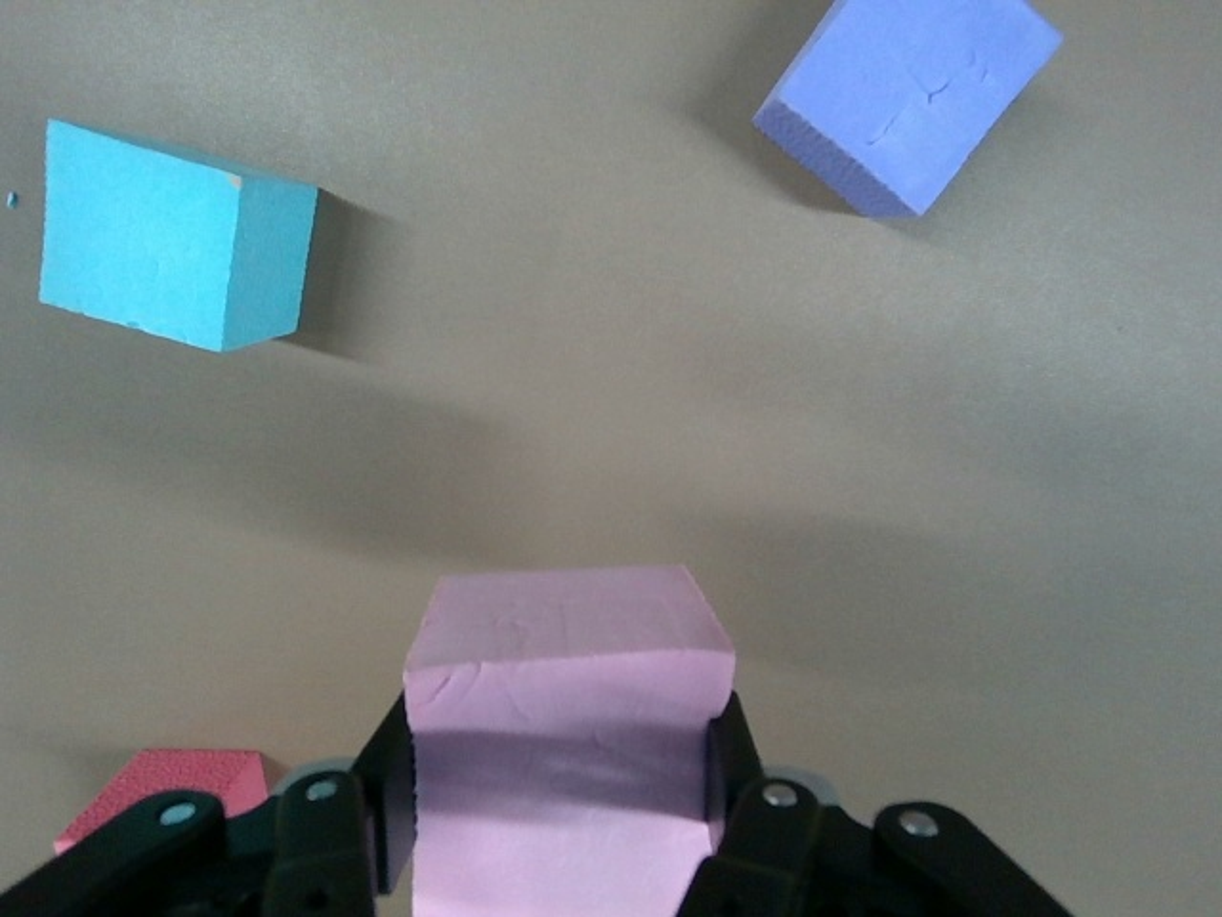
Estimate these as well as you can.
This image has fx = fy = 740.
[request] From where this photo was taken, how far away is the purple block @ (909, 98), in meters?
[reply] 0.222 meters.
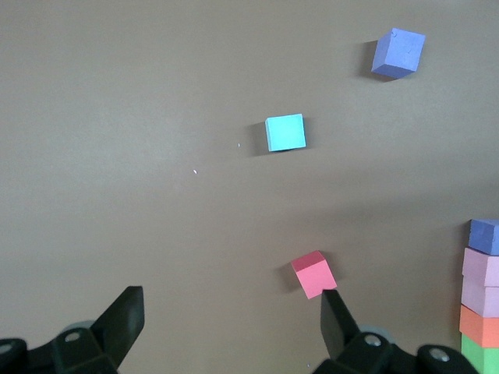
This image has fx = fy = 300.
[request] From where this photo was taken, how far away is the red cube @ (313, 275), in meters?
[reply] 0.567 meters.
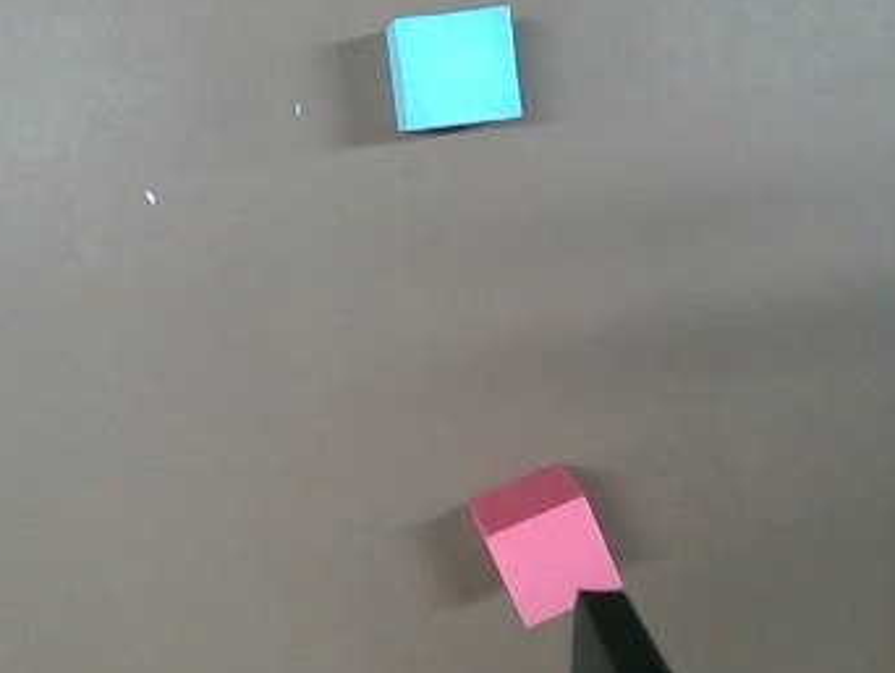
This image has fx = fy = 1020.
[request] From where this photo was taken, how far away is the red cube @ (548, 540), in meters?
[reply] 0.567 meters.
